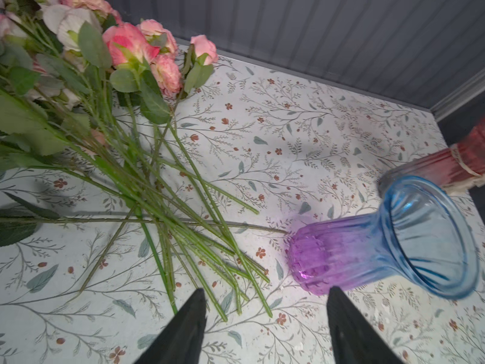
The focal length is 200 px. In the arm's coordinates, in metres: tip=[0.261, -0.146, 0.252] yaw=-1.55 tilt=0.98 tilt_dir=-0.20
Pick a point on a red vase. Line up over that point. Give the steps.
Red vase: pixel (467, 161)
Where the gripper would land: (214, 297)
Gap right in the picture ≈ 0.372 m
Gap up in the picture ≈ 0.181 m
Picture right, in the arm's axes = (cos(yaw), sin(yaw)) = (cos(-1.55), sin(-1.55)) = (0.021, -1.000)
Picture up, in the arm's axes = (-sin(yaw), cos(yaw)) = (1.000, 0.021)
Move = gap right · picture right + gap up · picture up = 0.372 · (0.021, -1.000) + 0.181 · (1.000, 0.021) = (0.189, -0.368) m
New position = tip + move = (0.261, -0.146) + (0.189, -0.368) = (0.450, -0.514) m
Length of the move = √(0.189² + (-0.368)²) = 0.414 m
Lined up before moving (within 0.02 m)? 0.414 ≥ 0.02, so no
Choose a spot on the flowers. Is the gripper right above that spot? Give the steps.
Flowers: pixel (132, 177)
Where the gripper would land: (214, 297)
Gap right in the picture ≈ -0.139 m
Gap up in the picture ≈ 0.150 m
Picture right, in the arm's axes = (cos(yaw), sin(yaw)) = (cos(-1.55), sin(-1.55)) = (0.021, -1.000)
Picture up, in the arm's axes = (-sin(yaw), cos(yaw)) = (1.000, 0.021)
Move = gap right · picture right + gap up · picture up = -0.139 · (0.021, -1.000) + 0.150 · (1.000, 0.021) = (0.147, 0.142) m
New position = tip + move = (0.261, -0.146) + (0.147, 0.142) = (0.408, -0.004) m
Length of the move = √(0.147² + 0.142²) = 0.204 m
Lined up (within 0.02 m)? 0.204 ≥ 0.02, so no
